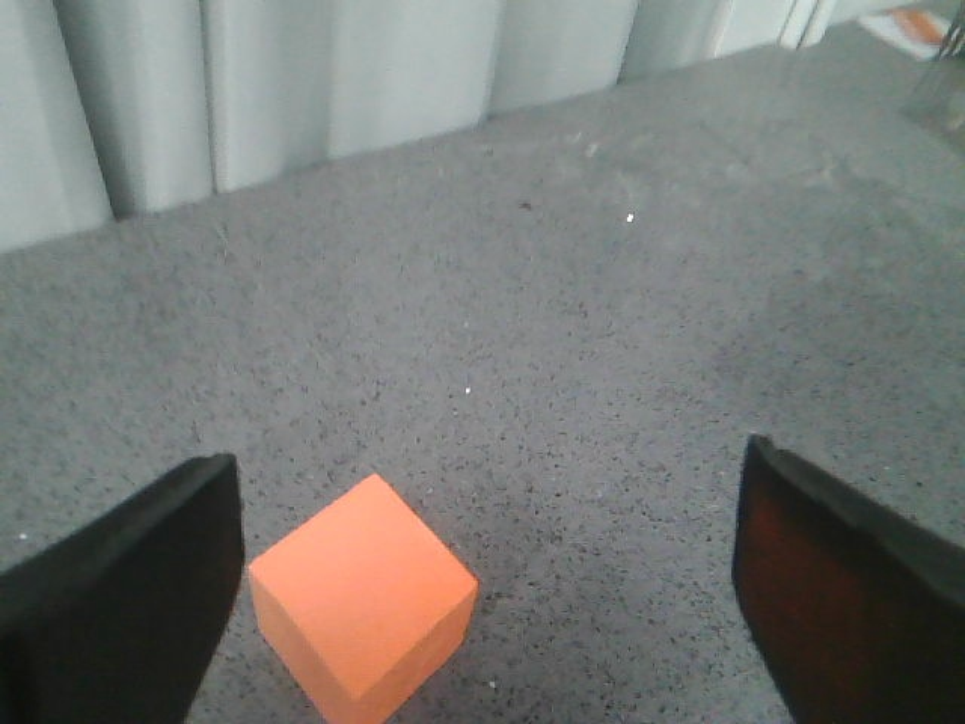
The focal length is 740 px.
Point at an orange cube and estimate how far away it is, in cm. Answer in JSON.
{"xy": [364, 599], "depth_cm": 25.7}
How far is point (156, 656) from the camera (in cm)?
8.0
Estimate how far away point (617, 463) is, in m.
0.39
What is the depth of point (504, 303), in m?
0.47
